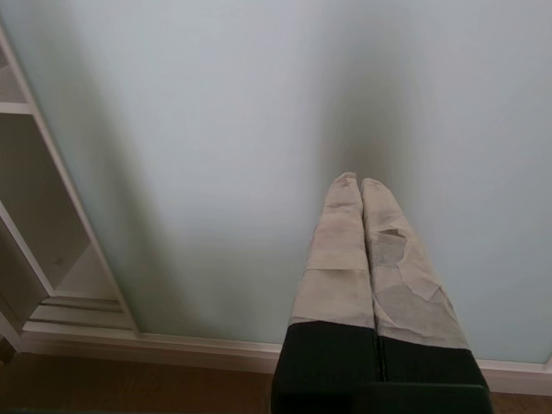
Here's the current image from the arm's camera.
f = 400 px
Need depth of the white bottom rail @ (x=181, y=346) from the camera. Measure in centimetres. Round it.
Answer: Approximately 81 cm.
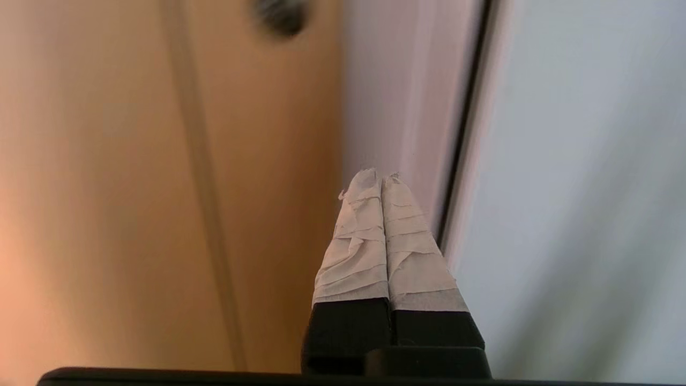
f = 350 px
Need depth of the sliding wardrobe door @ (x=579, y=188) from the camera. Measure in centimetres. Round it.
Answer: Approximately 46 cm.
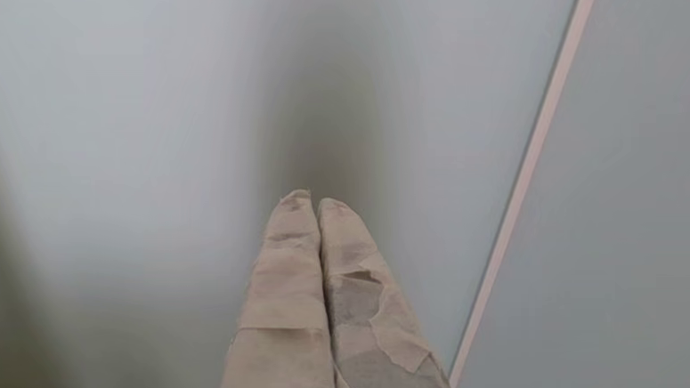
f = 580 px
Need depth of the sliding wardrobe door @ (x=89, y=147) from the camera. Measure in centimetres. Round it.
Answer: Approximately 49 cm.
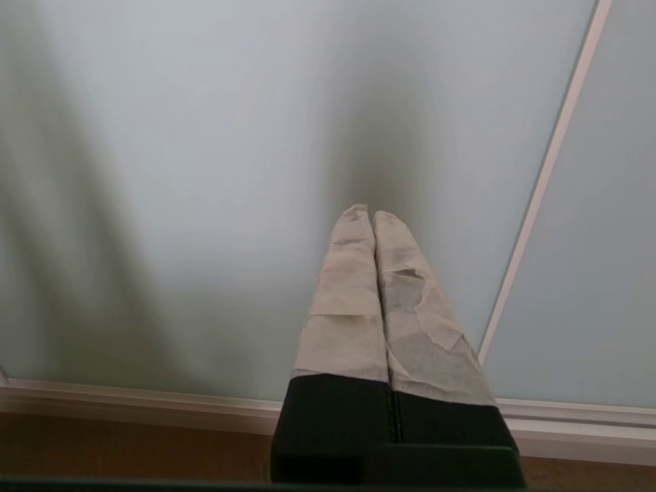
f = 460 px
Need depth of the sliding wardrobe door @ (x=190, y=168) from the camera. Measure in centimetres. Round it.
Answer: Approximately 52 cm.
